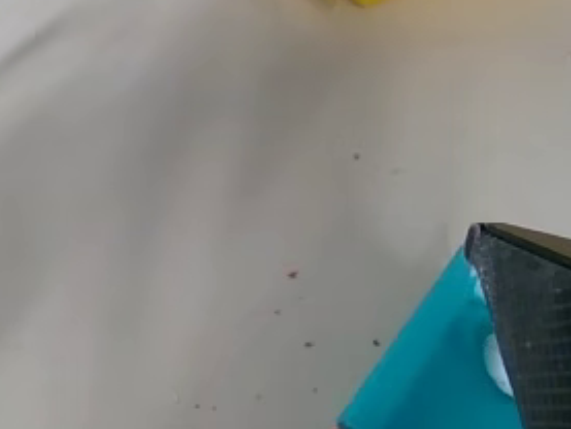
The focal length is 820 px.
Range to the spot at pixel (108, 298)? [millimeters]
approximately 288 millimeters
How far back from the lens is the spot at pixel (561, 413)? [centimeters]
approximately 8.8 centimeters
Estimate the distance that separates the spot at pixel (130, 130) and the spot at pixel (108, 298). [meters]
approximately 0.086 meters
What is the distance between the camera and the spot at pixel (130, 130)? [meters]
approximately 0.344 meters
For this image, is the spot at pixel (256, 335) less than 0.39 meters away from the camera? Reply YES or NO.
YES
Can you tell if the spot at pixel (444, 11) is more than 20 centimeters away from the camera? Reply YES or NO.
YES
